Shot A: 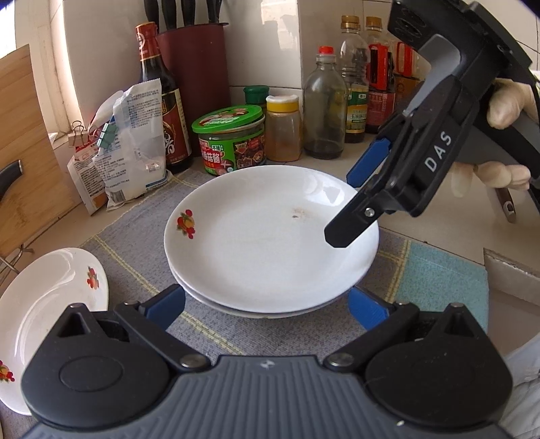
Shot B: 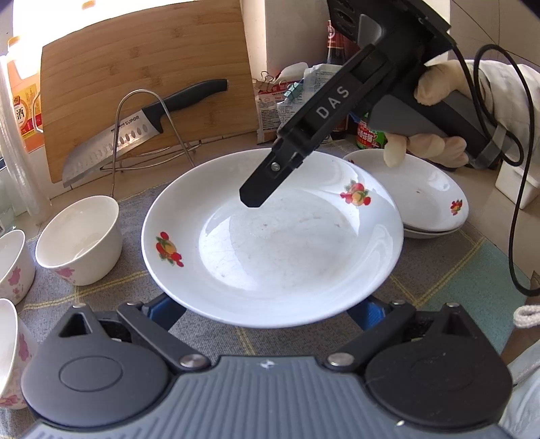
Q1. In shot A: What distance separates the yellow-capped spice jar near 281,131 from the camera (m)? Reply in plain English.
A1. Its depth is about 0.354 m.

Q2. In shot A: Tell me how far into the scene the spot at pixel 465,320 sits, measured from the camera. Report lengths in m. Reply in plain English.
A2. Roughly 0.067 m.

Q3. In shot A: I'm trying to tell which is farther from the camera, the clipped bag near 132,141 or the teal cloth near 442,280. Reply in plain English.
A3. I'd go with the clipped bag.

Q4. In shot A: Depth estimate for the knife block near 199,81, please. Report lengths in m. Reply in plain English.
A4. 0.345 m from the camera.

